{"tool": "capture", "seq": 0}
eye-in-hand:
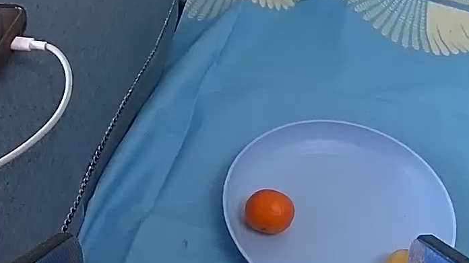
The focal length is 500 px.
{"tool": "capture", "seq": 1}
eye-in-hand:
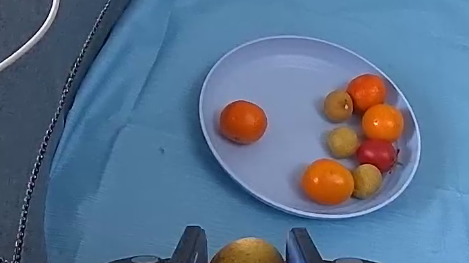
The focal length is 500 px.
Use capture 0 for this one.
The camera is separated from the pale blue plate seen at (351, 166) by 17.4 inches.
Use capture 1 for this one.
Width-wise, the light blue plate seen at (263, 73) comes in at 7.6 inches.
